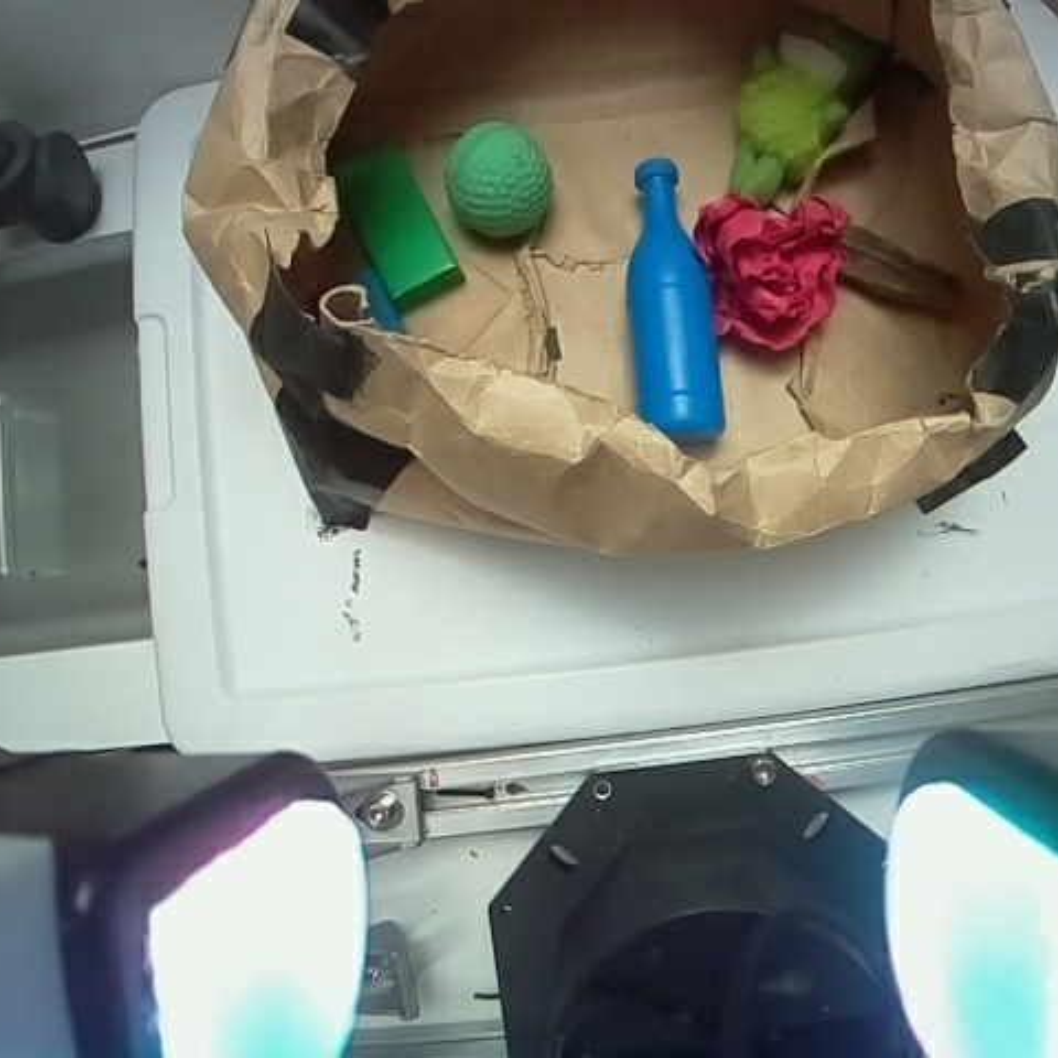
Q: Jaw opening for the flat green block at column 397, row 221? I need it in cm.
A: 3.1cm
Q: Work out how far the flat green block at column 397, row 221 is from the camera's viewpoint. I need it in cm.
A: 28.4cm
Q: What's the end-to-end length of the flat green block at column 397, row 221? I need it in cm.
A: 6.7cm
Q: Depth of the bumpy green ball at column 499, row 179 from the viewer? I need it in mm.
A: 268mm
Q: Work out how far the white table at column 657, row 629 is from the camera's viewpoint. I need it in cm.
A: 28.2cm
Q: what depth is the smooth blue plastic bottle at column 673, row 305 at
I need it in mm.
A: 267mm
